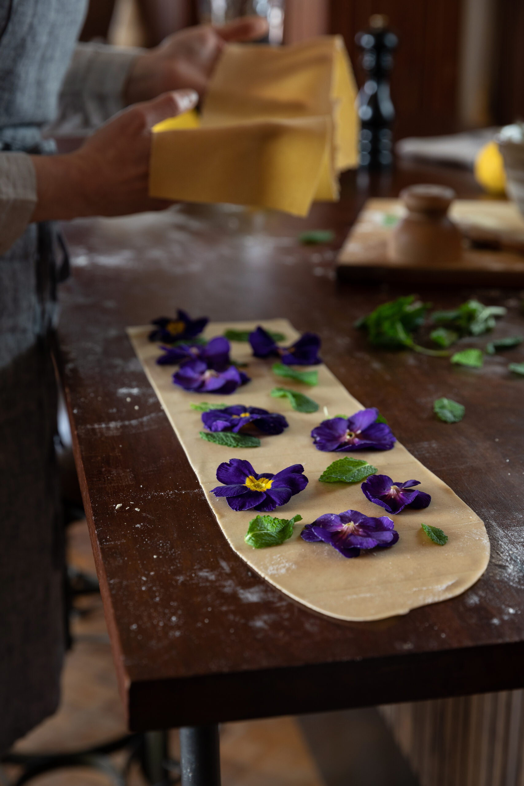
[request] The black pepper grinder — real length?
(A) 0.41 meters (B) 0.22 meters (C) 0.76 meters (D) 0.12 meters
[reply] (B) 0.22 meters
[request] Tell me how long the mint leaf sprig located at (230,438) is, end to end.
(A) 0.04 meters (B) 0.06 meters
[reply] (A) 0.04 meters
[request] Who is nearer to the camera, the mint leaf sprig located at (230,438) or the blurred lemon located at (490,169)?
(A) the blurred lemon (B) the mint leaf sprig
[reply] (B) the mint leaf sprig
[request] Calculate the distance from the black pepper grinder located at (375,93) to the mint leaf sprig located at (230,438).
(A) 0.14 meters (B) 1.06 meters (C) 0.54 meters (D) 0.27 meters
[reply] (B) 1.06 meters
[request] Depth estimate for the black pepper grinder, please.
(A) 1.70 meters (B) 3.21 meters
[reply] (A) 1.70 meters
